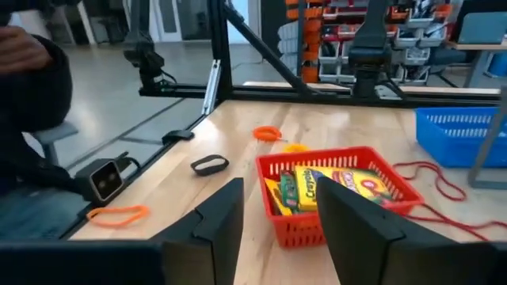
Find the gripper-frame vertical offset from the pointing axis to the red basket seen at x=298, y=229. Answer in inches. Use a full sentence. For the arm to point straight at the red basket seen at x=298, y=229, its up/down shift in the end effector's frame is 4.2 in down.
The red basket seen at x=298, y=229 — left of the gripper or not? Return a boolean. false
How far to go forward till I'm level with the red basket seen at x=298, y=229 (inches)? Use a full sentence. Along the tool axis, the red basket seen at x=298, y=229 sits beyond the tool tip by 4.1 in.
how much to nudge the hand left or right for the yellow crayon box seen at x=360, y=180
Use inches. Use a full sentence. The arm's lateral step to align the jaws with the yellow crayon box seen at x=360, y=180 is 4.2 in to the right.
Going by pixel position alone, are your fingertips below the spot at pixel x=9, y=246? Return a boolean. False.
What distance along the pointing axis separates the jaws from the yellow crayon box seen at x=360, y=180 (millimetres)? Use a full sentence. The approach-axis offset between the TCP and the yellow crayon box seen at x=360, y=180 is 158 mm.
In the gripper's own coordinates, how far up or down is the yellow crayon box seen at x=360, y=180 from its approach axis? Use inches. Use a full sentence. In the tool frame, the vertical correction needed to align with the yellow crayon box seen at x=360, y=180 is 3.3 in down.
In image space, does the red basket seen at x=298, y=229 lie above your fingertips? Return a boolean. False.
